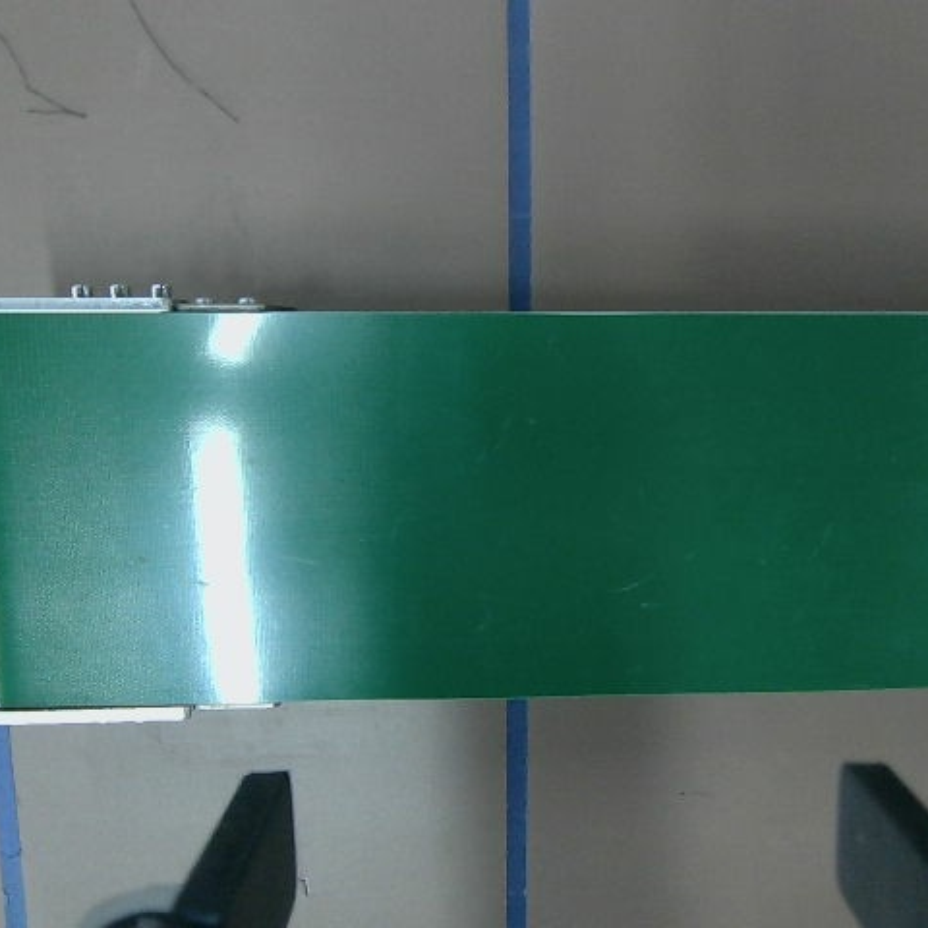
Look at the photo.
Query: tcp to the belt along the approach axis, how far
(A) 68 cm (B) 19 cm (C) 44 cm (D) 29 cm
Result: B
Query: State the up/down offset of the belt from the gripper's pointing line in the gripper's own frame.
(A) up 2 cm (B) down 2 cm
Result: A
